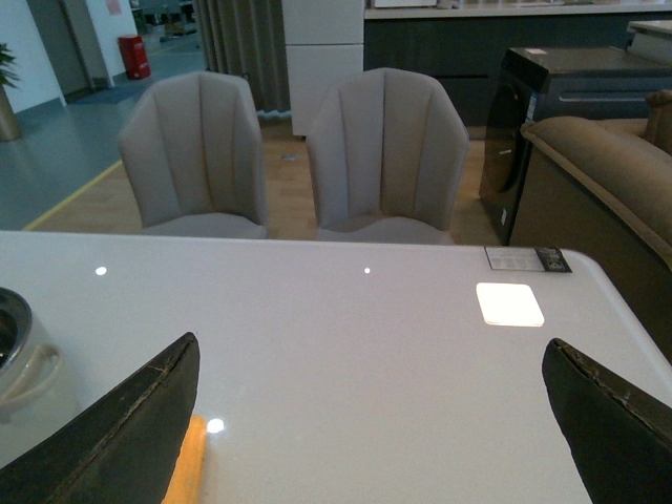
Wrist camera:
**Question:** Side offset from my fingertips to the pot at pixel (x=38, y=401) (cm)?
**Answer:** 28.1 cm left.

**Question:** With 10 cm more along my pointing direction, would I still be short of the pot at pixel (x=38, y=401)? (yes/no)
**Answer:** Yes.

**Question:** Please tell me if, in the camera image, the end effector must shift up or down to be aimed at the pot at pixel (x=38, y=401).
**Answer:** Down.

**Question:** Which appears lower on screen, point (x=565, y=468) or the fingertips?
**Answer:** Point (x=565, y=468).

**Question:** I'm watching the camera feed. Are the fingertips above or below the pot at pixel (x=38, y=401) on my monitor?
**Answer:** Above.

